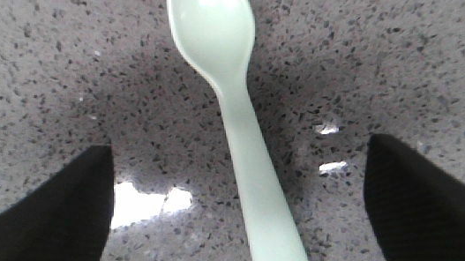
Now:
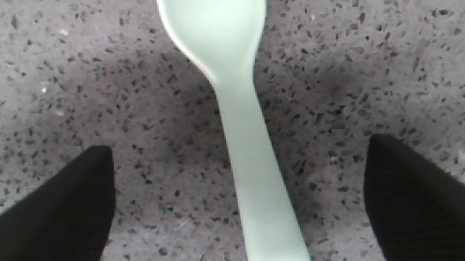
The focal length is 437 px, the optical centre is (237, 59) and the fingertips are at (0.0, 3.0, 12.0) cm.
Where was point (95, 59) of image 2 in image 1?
[122, 73]
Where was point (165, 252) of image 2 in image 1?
[179, 232]
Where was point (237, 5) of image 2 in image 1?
[232, 28]
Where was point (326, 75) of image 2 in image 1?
[306, 82]
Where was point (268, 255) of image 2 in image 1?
[266, 238]
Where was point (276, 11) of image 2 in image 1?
[264, 32]
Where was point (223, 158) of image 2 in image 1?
[225, 151]
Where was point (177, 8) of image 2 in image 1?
[186, 31]
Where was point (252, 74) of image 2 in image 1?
[246, 84]
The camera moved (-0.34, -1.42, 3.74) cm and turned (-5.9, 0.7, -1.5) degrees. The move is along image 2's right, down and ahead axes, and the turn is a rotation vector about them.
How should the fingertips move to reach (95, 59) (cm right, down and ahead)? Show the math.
Same point in image 1: (122, 73)
Lens distortion: small
With the camera's turn undone = (122, 73) rotated by (5.9, -0.7, 1.5) degrees = (116, 25)
Shift in y = 25 - 59 = -34 px
Pixels from centre = 25 - 59 = -34 px
Depth = (focal length * move down - pixels from centre * move ahead) / shift = (437 * (-1.42) - (-34) * 3.74) / (-34) = (-620.54 - (-127.16)) / (-34) = -493.38 / (-34) = 14.5 cm
Right of the camera = (x - centre x) * depth / focal length = (95 - 237) * 14.5 / 437 = -4.7 cm
Down from the camera = (y - centre y) * depth / focal length = (59 - 59) * 14.5 / 437 = 0.0 cm
Offset = (right, down, depth) - fingertips = (-4.7, 0.0, 14.5) - (0.0, 3.0, 12.0) = (-4.7, -3.0, 2.5) cm
Between the fingers? no
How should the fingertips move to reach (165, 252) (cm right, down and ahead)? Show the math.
Same point in image 1: (179, 232)
Lens distortion: small
With the camera's turn undone = (179, 232) rotated by (5.9, -0.7, 1.5) degrees = (172, 180)
Shift in y = 180 - 252 = -72 px
Pixels from centre = 180 - 59 = 121 px
Depth = (focal length * move down - pixels from centre * move ahead) / shift = (437 * (-1.42) - 121 * 3.74) / (-72) = (-620.54 - 452.54) / (-72) = -1073.08 / (-72) = 14.9 cm
Right of the camera = (x - centre x) * depth / focal length = (165 - 237) * 14.9 / 437 = -2.5 cm
Down from the camera = (y - centre y) * depth / focal length = (252 - 59) * 14.9 / 437 = 6.6 cm
Offset = (right, down, depth) - fingertips = (-2.5, 6.6, 14.9) - (0.0, 3.0, 12.0) = (-2.5, 3.6, 2.9) cm
Between the fingers? no
